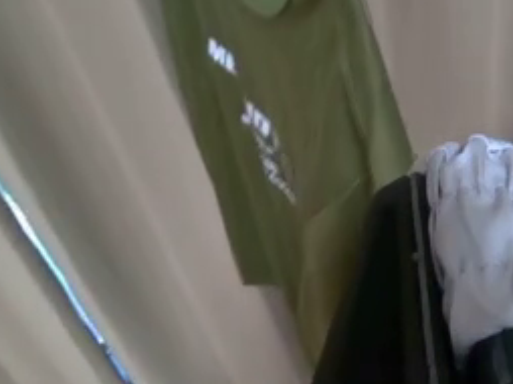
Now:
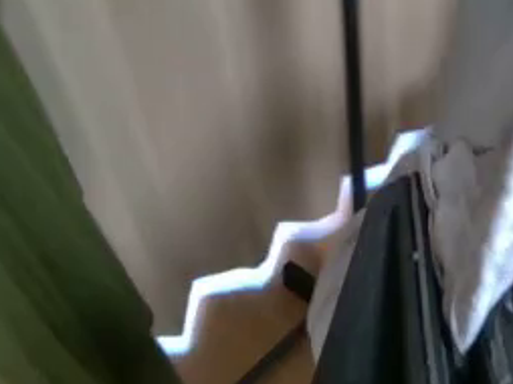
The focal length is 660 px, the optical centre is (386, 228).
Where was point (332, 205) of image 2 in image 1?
out of view
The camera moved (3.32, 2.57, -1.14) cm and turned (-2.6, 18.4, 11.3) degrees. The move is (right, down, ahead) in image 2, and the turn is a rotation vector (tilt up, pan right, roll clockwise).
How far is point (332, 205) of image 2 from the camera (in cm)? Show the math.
Match in image 1: out of view, so can't triangulate
Depth by eye ≈ 124.1 cm
